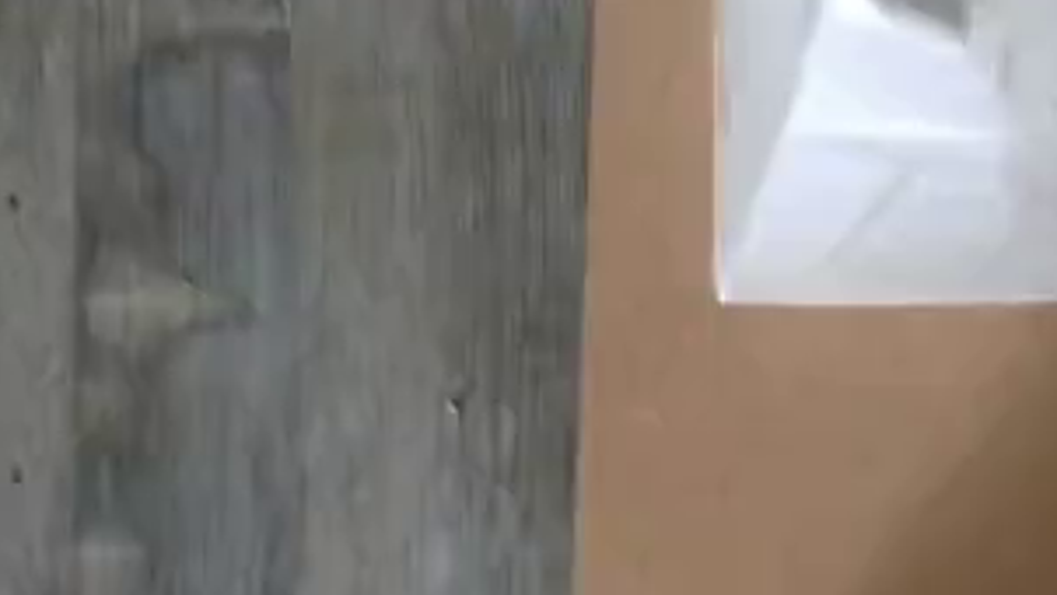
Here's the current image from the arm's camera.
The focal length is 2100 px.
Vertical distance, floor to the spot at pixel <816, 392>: 72 mm
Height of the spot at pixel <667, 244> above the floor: 71 mm
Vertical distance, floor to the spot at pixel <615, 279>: 70 mm
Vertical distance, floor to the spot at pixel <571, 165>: 0 mm
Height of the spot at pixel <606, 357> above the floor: 70 mm
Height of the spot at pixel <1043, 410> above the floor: 74 mm
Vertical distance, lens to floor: 375 mm
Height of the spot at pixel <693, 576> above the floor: 71 mm
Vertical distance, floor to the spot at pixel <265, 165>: 0 mm
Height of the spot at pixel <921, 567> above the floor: 73 mm
